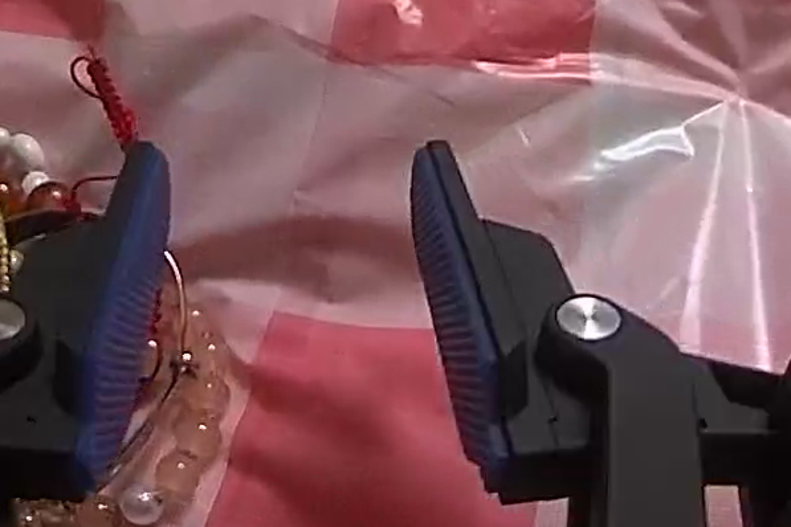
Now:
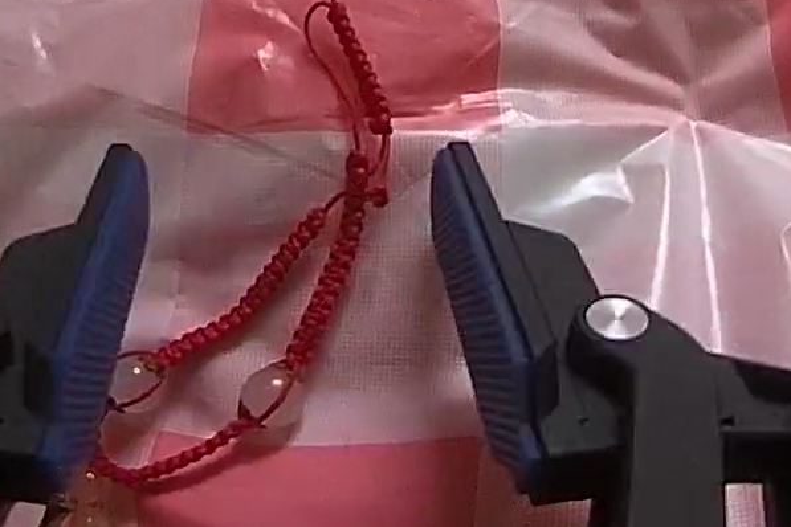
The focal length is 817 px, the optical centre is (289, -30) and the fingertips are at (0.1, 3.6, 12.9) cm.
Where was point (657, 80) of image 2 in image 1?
[716, 64]
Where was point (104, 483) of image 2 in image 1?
[221, 358]
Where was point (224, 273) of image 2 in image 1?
[349, 176]
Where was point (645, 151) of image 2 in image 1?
[704, 116]
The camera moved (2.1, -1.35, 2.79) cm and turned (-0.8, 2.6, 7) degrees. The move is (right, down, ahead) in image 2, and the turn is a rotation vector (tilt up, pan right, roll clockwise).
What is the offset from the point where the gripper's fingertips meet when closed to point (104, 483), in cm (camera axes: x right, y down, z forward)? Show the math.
Match in image 1: (221, 358)
Lens distortion: too large to triangulate
Estimated depth ≈ 11.5 cm
Right of the camera ≈ -3.1 cm
Down from the camera ≈ 8.6 cm
From the fingertips = (right, down, depth) − fingertips = (-3.1, 8.6, 11.5) − (0.1, 3.6, 12.9) = (-3.2, 5.0, -1.4) cm
Would the fingertips close on that exact spot? no
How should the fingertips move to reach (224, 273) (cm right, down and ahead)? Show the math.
Match in image 1: (349, 176)
Lens distortion: small
Corrected for the turn = (349, 176) rotated by (0.8, -2.6, -7) degrees = (336, 157)
Shift in y = 157 − 273 = -116 px
Pixels from centre = 157 − (-30) = 187 px
Depth = (focal length × move down − pixels from centre × move ahead) / shift = (817 × (-1.35) − 187 × 2.79) / (-116) = (-1102.95 − 521.73) / (-116) = -1624.68 / (-116) = 14.0 cm
Right of the camera ≈ -1.2 cm
Down from the camera ≈ 5.5 cm
From the fingertips = (right, down, depth) − fingertips = (-1.2, 5.5, 14.0) − (0.1, 3.6, 12.9) = (-1.3, 1.9, 1.1) cm
Would the fingertips close on that exact spot? no
